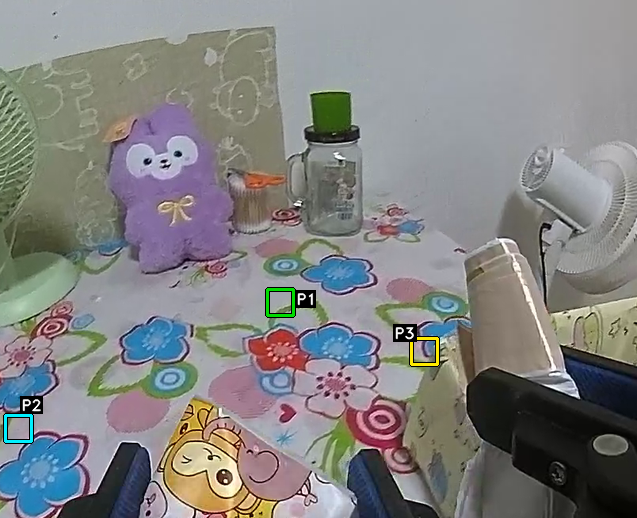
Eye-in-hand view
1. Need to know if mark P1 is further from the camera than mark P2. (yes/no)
yes
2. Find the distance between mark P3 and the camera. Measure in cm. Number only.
42.6
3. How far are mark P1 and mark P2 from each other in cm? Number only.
28.7
